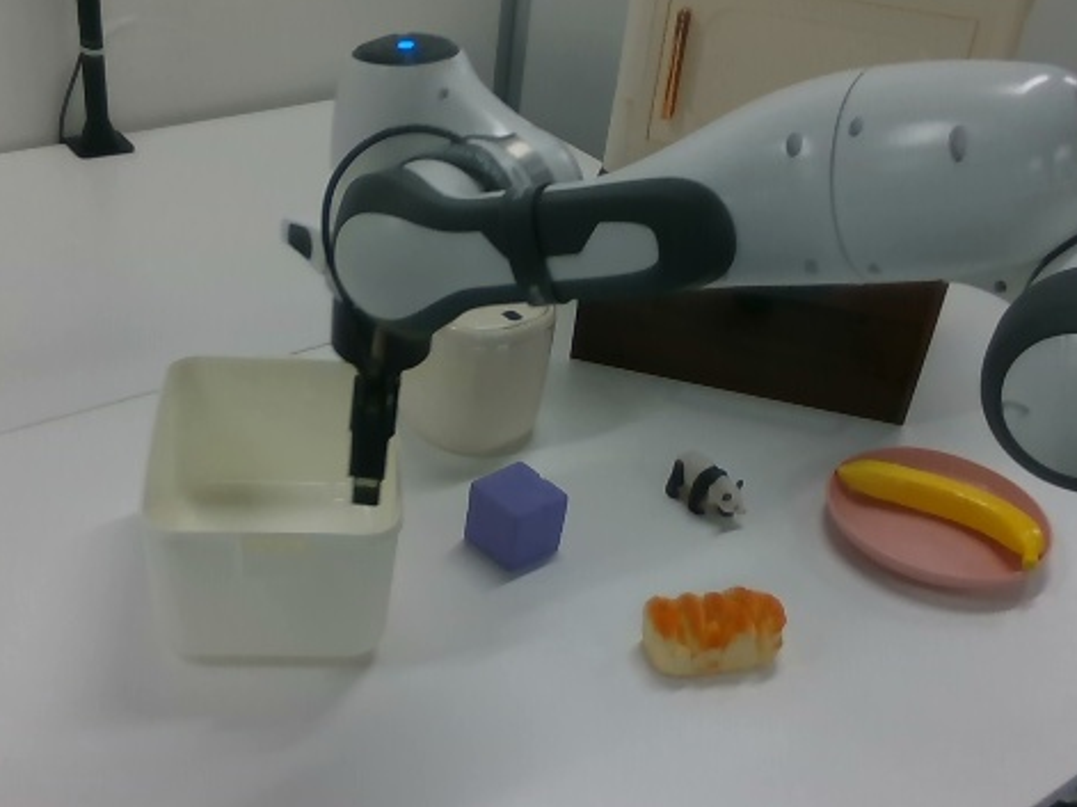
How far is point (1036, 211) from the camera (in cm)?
63.5
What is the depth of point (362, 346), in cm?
98.2
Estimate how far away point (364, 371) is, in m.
0.995
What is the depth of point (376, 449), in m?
0.993
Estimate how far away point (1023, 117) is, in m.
0.630
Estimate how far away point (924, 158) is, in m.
0.649
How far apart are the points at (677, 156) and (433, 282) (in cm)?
15.8
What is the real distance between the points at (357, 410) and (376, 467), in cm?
4.7
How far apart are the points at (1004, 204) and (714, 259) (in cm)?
14.1
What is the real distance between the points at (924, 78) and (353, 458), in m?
0.487
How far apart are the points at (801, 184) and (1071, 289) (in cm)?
14.1
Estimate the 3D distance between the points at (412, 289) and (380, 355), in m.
0.195
